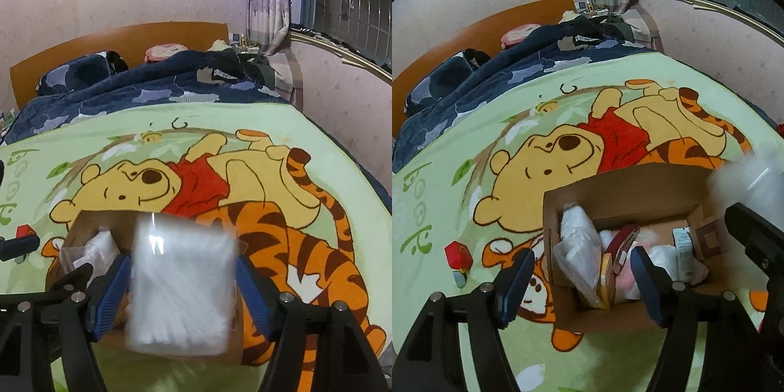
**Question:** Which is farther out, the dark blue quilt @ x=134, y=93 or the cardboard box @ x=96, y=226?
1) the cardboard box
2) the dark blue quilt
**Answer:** 2) the dark blue quilt

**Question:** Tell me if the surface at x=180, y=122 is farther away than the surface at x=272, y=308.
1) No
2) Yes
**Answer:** 2) Yes

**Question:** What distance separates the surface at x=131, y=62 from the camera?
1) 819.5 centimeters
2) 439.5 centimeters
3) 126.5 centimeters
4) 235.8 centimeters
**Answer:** 3) 126.5 centimeters

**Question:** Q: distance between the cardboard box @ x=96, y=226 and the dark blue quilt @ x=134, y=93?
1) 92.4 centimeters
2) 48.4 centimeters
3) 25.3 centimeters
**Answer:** 1) 92.4 centimeters

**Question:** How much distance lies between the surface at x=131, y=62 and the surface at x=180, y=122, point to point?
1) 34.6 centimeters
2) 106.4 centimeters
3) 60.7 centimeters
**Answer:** 2) 106.4 centimeters

